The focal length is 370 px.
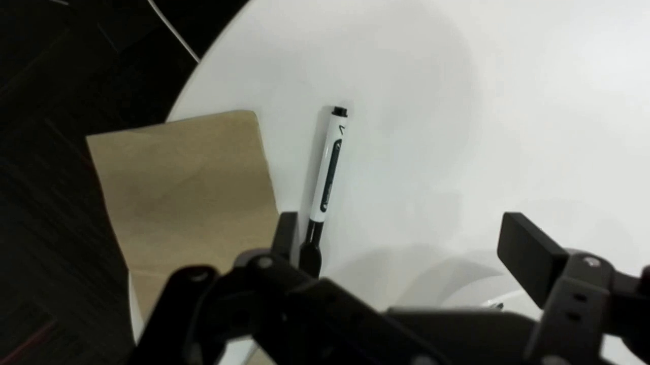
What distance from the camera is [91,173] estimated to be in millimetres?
880

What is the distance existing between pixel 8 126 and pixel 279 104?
0.923m

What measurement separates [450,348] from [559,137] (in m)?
0.226

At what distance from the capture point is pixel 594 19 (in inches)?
9.37

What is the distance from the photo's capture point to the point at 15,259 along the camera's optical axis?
92.6cm

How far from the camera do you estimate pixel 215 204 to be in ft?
0.772

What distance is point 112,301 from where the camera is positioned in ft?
3.202

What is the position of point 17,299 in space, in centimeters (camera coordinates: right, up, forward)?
(-79.7, -29.7, 95.6)

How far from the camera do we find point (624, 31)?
0.242m

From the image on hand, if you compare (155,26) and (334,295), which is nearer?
(334,295)

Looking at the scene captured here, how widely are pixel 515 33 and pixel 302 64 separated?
0.442ft

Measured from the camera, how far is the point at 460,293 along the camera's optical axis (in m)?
0.261

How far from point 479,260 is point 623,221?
11.2cm

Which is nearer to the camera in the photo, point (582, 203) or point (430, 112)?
point (430, 112)

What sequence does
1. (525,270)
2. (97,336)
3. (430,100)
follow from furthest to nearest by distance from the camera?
(97,336) → (430,100) → (525,270)

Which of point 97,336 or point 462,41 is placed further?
point 97,336

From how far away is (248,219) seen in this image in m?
0.242

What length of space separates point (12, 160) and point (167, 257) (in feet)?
2.903

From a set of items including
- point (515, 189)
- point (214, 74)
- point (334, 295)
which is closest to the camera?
point (334, 295)

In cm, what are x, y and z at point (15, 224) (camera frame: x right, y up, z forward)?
(-75.4, -9.9, 90.0)

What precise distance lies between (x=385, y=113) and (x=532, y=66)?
0.329ft

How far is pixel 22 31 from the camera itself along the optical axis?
0.785 metres

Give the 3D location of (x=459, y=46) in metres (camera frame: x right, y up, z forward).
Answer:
(0.081, 0.086, 0.231)
